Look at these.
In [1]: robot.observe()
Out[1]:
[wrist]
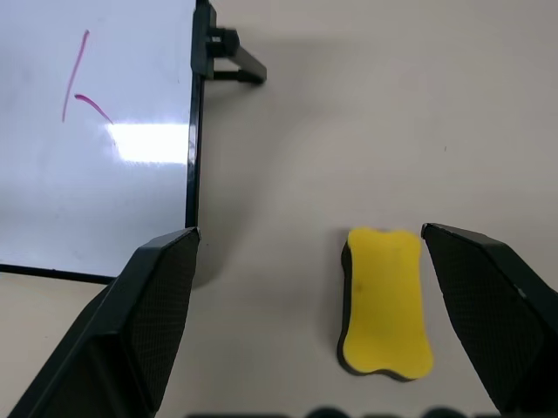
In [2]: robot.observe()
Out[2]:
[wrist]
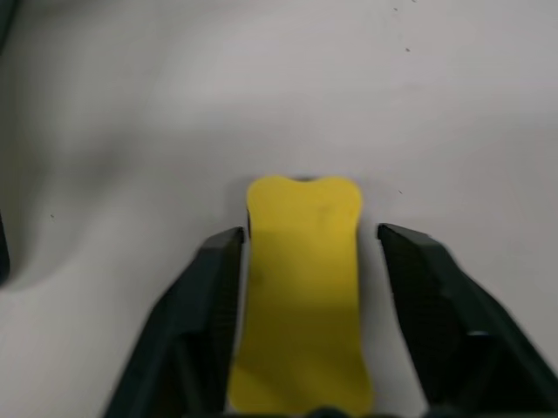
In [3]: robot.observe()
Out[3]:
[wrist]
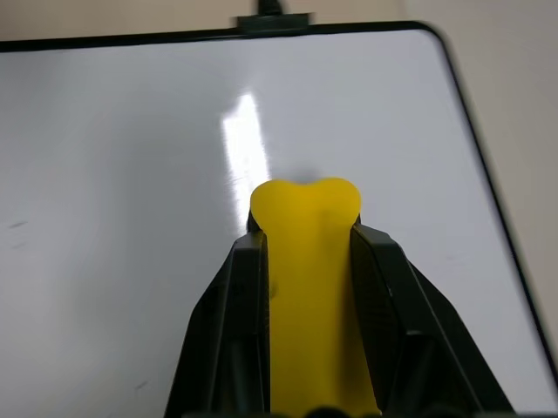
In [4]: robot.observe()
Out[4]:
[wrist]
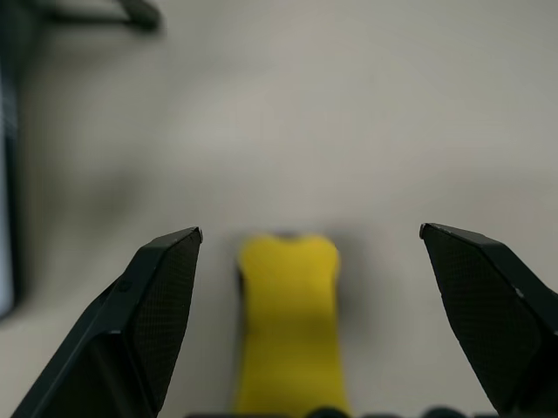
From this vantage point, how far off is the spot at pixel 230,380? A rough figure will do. ~119 millimetres
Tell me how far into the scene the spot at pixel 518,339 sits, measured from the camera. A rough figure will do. ~64 millimetres
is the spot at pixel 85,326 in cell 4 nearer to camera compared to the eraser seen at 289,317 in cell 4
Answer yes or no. yes
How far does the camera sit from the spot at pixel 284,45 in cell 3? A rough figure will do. ~138 millimetres
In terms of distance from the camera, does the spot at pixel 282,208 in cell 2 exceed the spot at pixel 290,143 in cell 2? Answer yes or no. no
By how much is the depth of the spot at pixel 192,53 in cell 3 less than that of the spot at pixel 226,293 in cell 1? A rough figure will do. 46 millimetres
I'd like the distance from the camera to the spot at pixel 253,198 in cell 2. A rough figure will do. ~109 millimetres
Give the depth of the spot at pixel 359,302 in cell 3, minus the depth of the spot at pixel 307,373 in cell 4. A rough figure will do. -28 millimetres
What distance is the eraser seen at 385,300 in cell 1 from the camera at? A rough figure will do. ~170 millimetres
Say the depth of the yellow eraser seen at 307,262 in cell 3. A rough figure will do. ~91 millimetres
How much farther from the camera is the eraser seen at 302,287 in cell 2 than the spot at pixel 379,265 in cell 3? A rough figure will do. 21 millimetres
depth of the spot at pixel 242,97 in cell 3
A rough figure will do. ~131 millimetres
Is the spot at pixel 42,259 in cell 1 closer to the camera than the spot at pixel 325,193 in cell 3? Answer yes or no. no
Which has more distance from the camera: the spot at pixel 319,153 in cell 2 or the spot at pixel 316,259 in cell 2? the spot at pixel 319,153 in cell 2
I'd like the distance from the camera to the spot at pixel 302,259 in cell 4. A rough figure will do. ~135 millimetres
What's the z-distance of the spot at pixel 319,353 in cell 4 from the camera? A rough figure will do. ~117 millimetres
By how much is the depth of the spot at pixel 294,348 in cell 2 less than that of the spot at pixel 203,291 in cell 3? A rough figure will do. 25 millimetres
